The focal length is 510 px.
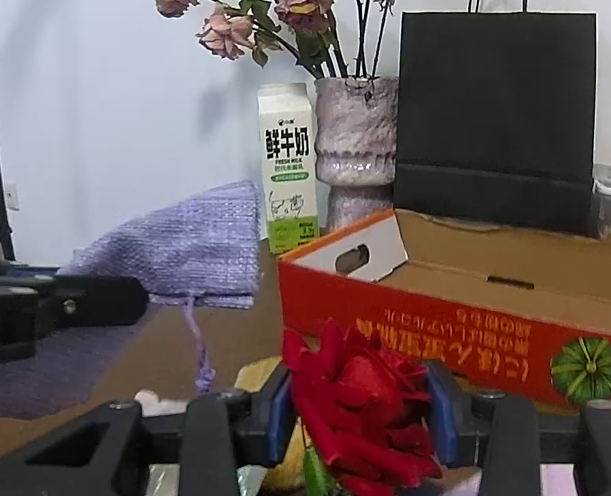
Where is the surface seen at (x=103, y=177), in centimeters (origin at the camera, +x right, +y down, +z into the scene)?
(-49.6, -16.9, 116.2)

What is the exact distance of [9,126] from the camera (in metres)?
1.380

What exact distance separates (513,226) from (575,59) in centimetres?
21.6

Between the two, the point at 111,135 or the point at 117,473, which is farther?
the point at 111,135

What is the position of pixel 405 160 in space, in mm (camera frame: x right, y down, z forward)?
(128, -113, 638)

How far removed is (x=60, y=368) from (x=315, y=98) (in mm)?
580

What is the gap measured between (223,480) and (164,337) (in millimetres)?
445

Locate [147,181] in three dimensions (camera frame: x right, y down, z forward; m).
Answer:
(-0.350, -0.146, 1.077)

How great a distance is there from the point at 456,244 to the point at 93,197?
3.144ft

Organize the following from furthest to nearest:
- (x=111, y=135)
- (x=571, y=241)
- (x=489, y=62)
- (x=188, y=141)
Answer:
(x=111, y=135), (x=188, y=141), (x=489, y=62), (x=571, y=241)

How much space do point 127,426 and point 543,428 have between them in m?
0.076

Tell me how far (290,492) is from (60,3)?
4.297 feet

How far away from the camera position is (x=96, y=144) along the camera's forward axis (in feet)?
3.773

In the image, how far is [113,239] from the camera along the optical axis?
18.9 cm

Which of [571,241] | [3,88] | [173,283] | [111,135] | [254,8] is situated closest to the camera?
[173,283]

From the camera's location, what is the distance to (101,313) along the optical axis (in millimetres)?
177

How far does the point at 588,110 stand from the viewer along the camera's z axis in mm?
485

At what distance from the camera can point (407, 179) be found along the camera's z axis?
0.642 meters

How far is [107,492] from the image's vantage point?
2.36 inches

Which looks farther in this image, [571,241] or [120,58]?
[120,58]

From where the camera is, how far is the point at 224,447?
0.249ft

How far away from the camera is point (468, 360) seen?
37.1 cm

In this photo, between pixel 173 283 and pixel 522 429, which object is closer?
pixel 522 429
